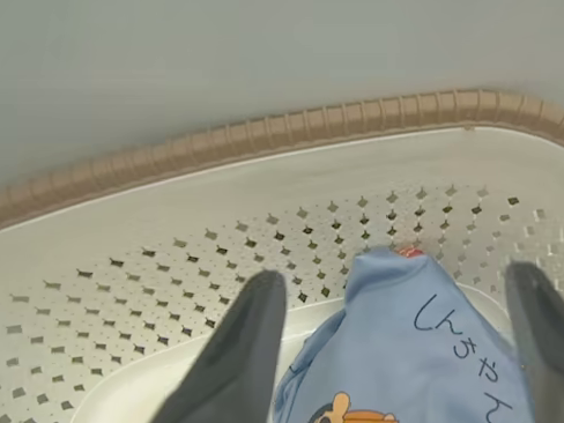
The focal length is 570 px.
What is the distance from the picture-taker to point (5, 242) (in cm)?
19.0

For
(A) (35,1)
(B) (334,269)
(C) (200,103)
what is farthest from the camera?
(B) (334,269)

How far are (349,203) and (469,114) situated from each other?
0.059 m

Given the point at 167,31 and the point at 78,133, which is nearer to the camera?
the point at 167,31

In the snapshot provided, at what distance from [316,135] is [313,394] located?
11.2 centimetres

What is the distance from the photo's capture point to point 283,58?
0.160 metres

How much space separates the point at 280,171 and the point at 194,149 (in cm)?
2.9

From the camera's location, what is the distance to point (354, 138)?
186 mm

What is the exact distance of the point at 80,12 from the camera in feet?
0.459

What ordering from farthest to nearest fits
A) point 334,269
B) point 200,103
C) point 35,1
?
point 334,269 > point 200,103 > point 35,1

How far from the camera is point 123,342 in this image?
27.6cm

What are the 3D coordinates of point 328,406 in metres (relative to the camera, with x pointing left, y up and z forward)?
(-0.019, -0.078, 0.227)

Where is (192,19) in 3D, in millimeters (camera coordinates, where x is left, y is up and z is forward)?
(21, 47, 143)

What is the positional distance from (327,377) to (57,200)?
0.124 metres

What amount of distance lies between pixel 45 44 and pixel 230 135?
0.183 feet

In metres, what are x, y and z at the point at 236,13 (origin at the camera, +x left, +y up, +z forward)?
(0.011, 0.048, 0.142)

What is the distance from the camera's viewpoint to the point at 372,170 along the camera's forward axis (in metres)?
0.200

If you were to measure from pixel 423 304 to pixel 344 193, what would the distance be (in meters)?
0.065

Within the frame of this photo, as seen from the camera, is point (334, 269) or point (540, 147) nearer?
point (540, 147)

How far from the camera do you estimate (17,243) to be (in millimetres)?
194

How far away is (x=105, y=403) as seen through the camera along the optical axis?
0.285 m

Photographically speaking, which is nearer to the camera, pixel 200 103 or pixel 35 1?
pixel 35 1

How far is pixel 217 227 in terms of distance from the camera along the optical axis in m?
0.219
